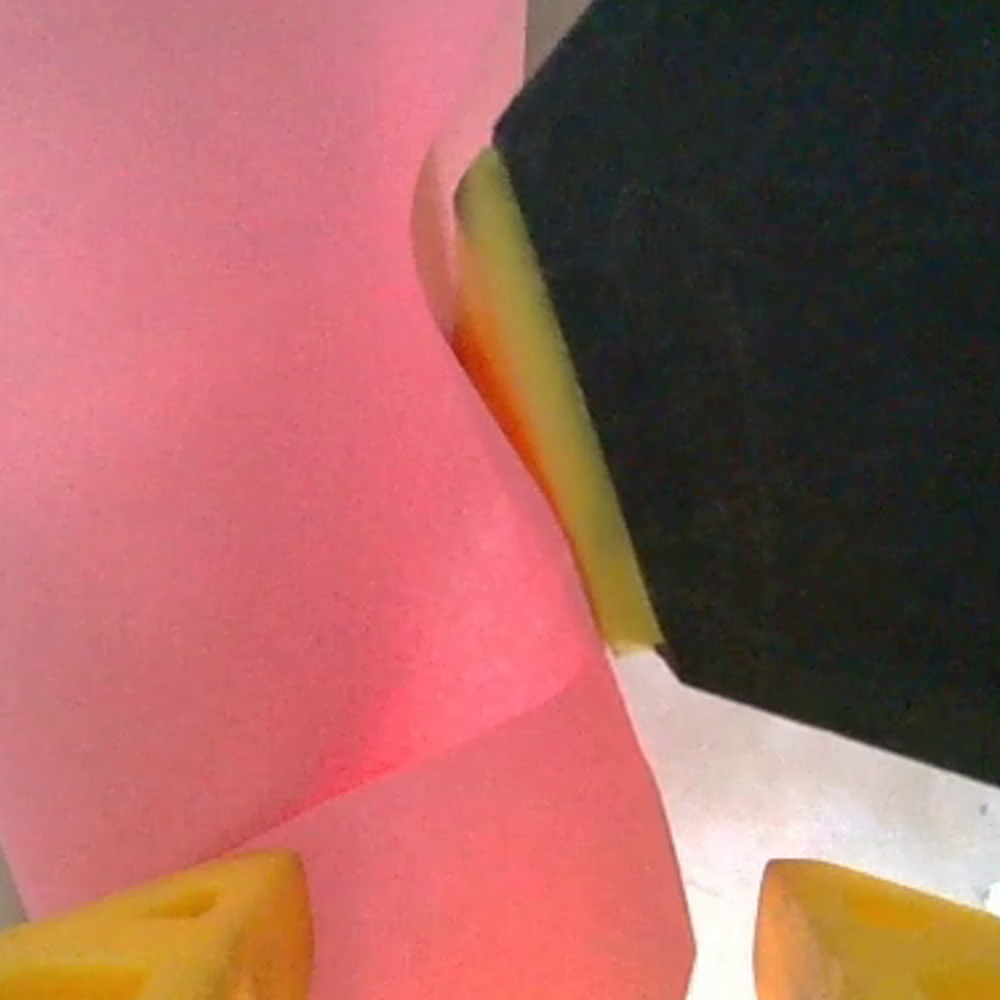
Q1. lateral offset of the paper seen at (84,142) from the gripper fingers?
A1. left 47 mm

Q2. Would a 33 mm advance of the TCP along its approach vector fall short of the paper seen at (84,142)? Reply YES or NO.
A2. YES

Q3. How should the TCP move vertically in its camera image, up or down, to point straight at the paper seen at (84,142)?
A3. up

